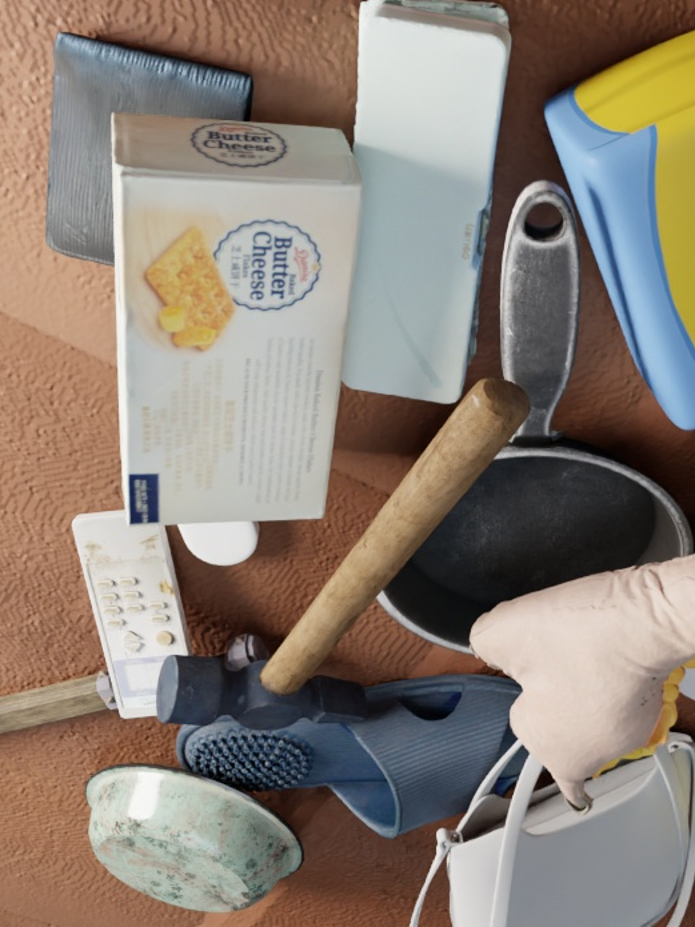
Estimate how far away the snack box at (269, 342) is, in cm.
59.6
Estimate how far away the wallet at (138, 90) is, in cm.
58.4
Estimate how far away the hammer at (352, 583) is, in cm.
66.1
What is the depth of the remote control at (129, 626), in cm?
73.6
